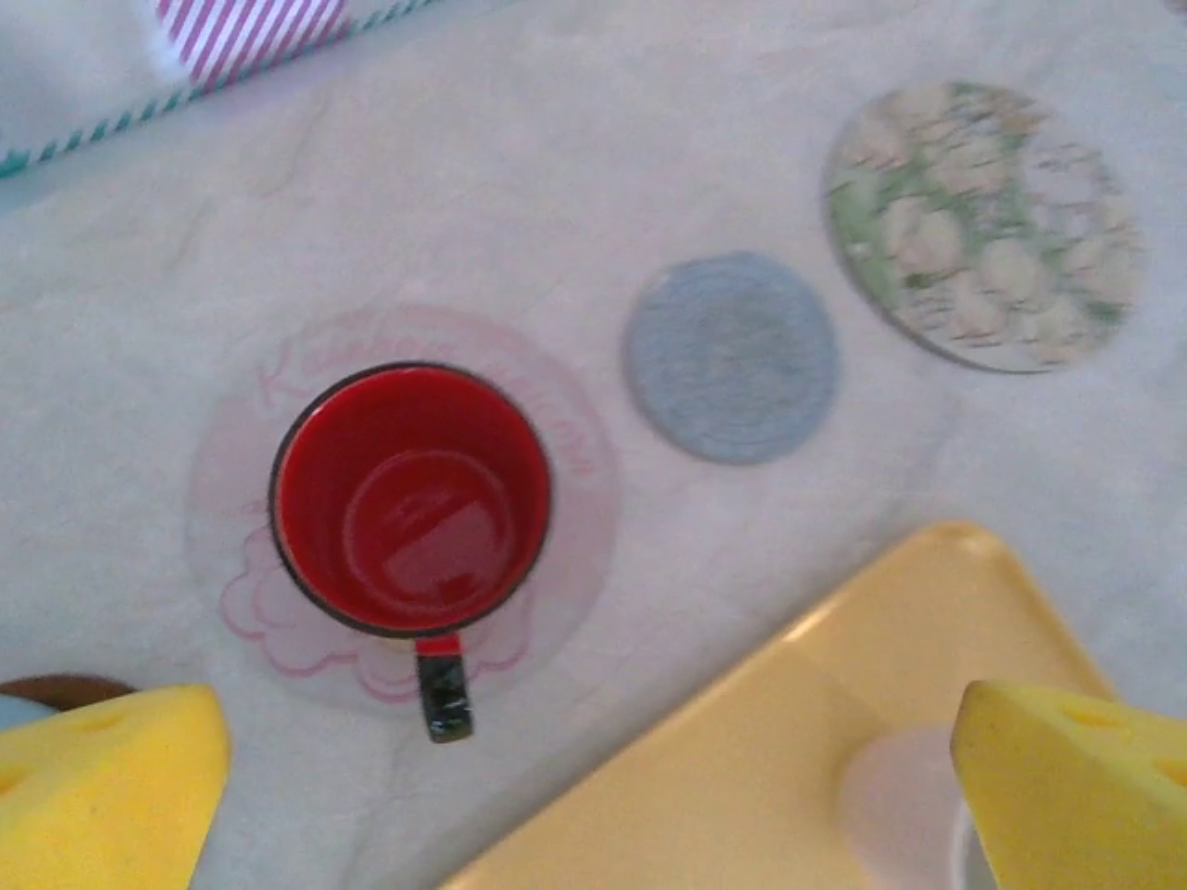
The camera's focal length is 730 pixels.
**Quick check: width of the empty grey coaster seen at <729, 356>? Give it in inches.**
4.2

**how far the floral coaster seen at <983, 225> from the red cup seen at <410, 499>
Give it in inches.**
13.2

